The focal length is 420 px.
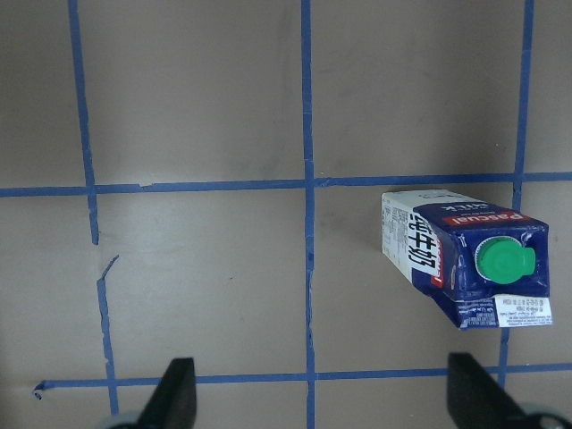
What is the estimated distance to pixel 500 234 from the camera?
0.288 m

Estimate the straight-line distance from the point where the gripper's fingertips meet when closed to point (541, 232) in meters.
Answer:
0.212

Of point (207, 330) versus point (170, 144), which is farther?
point (207, 330)

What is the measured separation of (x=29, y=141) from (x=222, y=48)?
9.25 inches

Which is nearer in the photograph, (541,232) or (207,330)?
(541,232)

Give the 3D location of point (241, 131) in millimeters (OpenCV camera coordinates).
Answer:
(-50, -91, 455)

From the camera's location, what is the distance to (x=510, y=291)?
0.289 m

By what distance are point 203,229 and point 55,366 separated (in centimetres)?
25.2

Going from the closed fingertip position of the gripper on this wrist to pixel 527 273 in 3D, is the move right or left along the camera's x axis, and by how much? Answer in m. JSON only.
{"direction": "right", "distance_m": 0.151}

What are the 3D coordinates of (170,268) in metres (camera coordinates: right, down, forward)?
(-0.136, 0.063, 0.482)

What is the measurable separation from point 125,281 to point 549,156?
504 mm

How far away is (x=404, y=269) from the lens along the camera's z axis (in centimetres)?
39.5

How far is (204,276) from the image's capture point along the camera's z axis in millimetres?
484

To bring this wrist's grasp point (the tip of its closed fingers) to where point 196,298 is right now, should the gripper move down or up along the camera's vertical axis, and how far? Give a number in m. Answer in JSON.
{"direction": "down", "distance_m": 0.041}

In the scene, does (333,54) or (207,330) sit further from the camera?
(207,330)

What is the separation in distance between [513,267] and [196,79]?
1.145ft

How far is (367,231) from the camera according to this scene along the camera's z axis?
1.568 ft

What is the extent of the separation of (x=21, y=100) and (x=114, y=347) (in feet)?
0.977

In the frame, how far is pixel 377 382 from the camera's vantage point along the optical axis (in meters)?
0.514

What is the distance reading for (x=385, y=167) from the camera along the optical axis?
46.5 cm

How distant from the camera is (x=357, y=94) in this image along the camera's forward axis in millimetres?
450

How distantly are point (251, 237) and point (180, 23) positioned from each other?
0.240 metres

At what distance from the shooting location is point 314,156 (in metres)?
0.461

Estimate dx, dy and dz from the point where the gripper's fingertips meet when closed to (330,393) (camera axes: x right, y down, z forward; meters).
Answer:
(0.041, 0.165, 0.355)

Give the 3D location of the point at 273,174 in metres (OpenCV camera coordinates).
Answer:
(-0.017, -0.045, 0.464)
